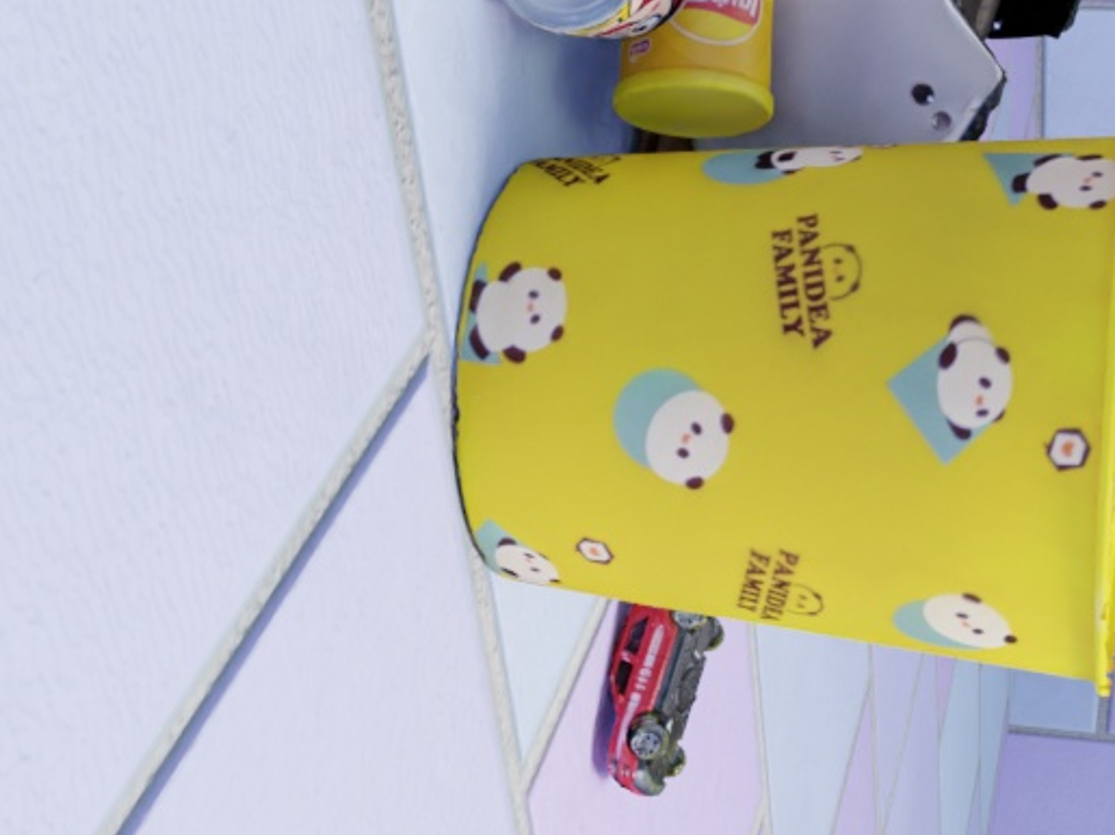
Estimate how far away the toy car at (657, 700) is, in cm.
101.0
